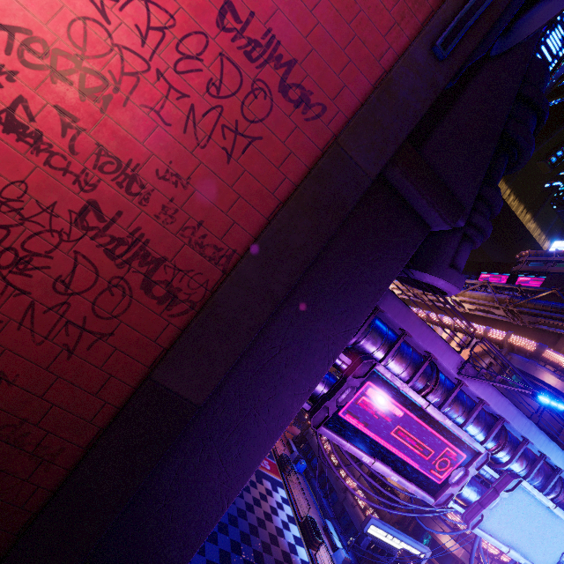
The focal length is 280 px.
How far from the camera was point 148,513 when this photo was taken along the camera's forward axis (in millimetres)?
7016

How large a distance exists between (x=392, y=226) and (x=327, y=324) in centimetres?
335

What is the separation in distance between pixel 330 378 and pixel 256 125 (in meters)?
8.79

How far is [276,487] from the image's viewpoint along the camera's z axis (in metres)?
26.2

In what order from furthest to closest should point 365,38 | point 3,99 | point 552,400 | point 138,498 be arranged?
point 552,400 → point 138,498 → point 365,38 → point 3,99

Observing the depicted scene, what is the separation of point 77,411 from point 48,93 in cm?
589

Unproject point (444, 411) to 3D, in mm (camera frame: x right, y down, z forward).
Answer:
(6504, 5165, 11281)

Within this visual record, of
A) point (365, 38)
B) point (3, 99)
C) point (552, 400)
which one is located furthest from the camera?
point (552, 400)

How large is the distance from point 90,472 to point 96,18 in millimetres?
8405

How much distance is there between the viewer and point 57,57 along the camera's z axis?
4.94 m

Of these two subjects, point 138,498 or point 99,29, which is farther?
point 138,498

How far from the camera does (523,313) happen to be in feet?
71.3

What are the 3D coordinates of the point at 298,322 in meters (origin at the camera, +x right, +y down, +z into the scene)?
(0.44, 1.08, 7.57)

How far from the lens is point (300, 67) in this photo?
6062 mm

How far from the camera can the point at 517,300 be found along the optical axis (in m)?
21.1

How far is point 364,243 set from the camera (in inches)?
309

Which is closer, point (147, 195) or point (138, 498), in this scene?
point (147, 195)

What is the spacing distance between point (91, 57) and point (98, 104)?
2.58 feet

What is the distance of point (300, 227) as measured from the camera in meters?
6.09

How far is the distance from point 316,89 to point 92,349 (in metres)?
7.18

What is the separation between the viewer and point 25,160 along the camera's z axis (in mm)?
4961

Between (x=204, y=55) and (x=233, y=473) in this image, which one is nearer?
(x=204, y=55)

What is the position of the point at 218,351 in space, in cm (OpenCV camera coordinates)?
(-132, 145, 589)
